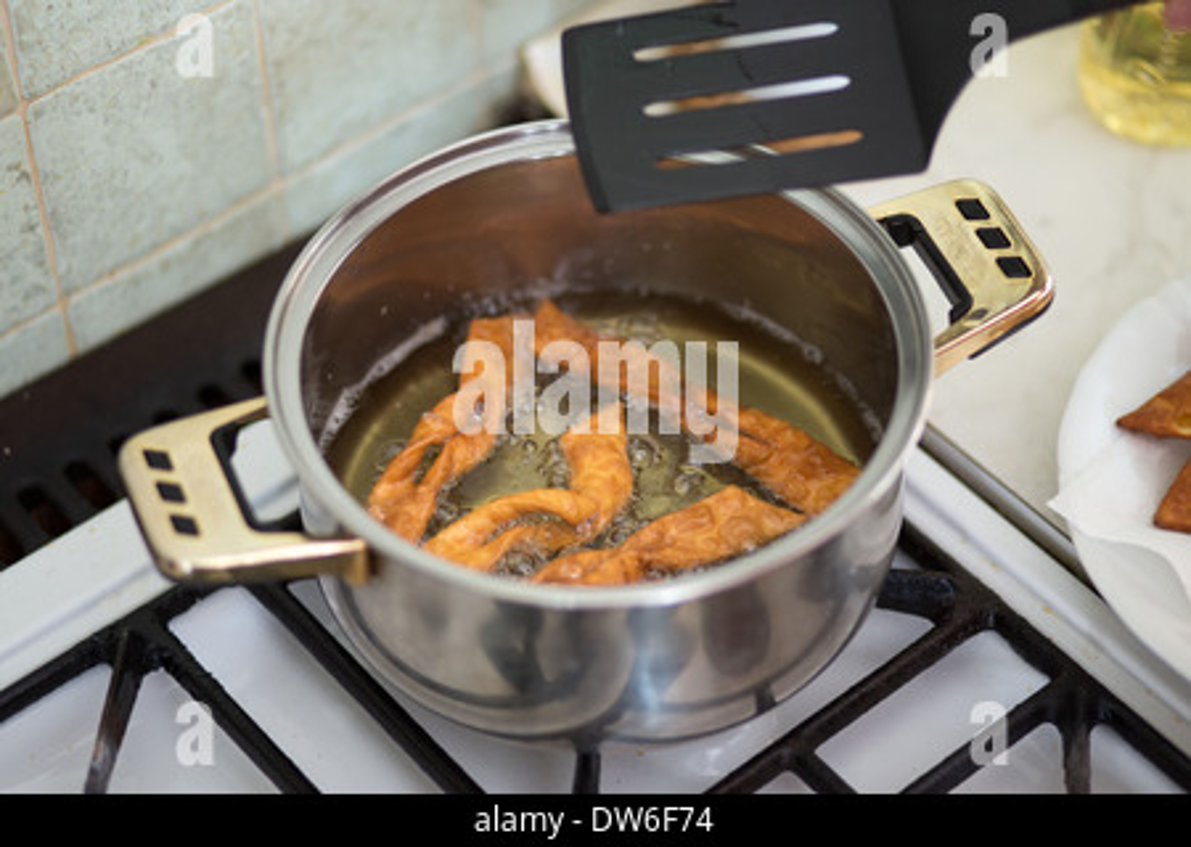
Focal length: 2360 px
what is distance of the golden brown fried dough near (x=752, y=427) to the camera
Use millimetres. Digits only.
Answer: 845
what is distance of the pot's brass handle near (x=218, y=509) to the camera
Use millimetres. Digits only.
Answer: 713
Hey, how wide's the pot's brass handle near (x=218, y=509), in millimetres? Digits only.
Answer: 82
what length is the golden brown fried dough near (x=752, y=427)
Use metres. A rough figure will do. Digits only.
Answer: 0.13
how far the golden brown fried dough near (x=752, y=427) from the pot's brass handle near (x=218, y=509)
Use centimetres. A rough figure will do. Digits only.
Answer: 22
